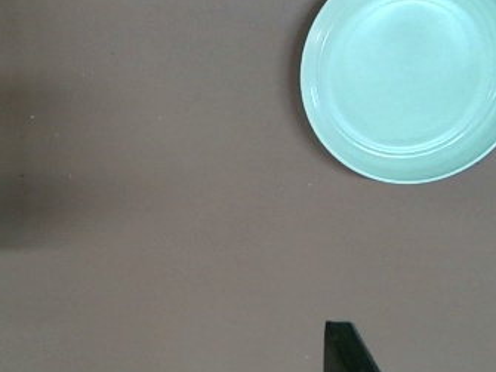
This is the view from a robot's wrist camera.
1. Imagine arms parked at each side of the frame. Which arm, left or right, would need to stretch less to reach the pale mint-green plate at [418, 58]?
right
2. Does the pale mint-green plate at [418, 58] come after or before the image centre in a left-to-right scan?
after
